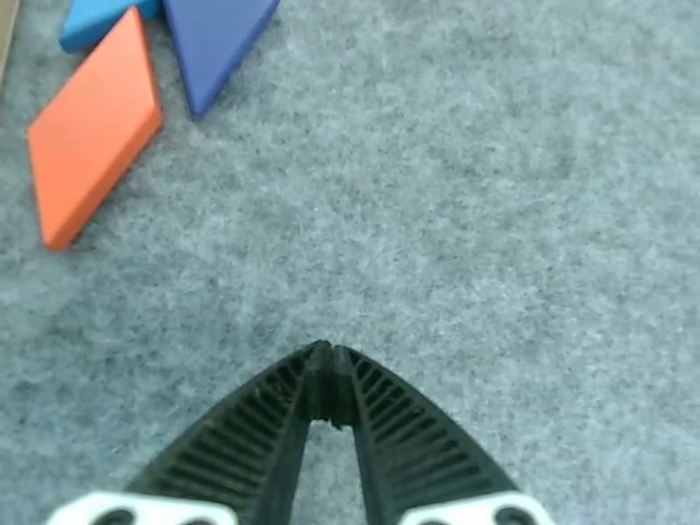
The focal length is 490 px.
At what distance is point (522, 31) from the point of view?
0.534 ft

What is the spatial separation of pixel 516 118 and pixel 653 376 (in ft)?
0.286

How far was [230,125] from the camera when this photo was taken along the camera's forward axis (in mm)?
148

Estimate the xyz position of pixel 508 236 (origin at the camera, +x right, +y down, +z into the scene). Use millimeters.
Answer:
(44, -8, 148)

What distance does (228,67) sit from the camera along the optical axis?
0.475 ft

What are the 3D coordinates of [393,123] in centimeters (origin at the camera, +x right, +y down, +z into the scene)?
(1.0, -4.3, 15.2)

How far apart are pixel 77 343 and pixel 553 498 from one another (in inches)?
5.33

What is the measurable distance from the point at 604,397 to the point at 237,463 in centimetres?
10.7

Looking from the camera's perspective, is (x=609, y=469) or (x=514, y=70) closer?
(x=609, y=469)

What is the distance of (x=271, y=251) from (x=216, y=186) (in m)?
0.025

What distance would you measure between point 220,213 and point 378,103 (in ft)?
0.194

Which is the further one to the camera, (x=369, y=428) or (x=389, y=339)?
(x=389, y=339)

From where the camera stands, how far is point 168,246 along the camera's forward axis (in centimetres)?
14.0

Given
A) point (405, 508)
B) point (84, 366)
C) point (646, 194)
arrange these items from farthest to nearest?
point (646, 194)
point (84, 366)
point (405, 508)

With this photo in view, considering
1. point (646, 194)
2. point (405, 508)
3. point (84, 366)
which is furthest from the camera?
point (646, 194)

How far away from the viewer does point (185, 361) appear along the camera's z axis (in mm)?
134

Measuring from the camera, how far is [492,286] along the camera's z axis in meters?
0.145

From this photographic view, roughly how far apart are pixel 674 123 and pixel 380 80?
9.6 cm

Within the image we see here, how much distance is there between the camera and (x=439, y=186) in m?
0.150

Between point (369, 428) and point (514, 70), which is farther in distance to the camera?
point (514, 70)

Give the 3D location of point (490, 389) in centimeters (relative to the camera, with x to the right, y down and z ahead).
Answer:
(3.6, 3.6, 14.0)

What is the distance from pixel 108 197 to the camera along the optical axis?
141mm

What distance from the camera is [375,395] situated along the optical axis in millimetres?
106
